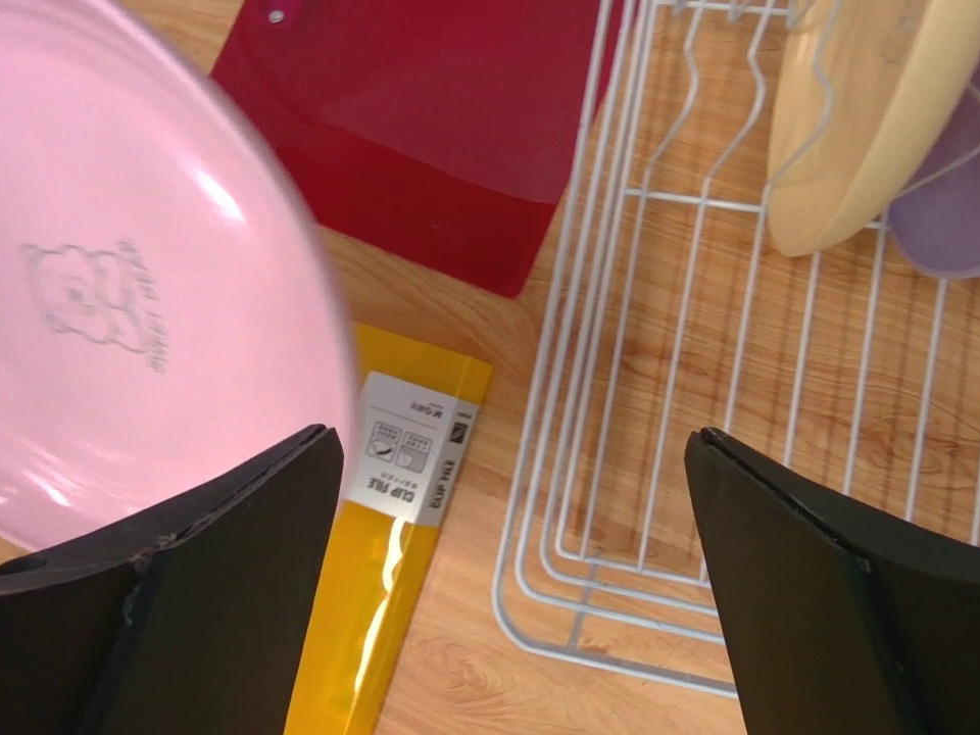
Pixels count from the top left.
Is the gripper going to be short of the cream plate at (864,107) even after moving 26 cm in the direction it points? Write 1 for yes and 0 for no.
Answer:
0
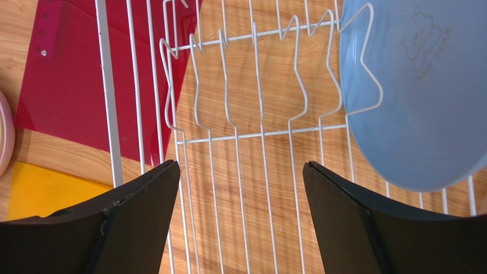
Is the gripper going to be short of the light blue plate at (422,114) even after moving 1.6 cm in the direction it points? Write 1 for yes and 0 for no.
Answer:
1
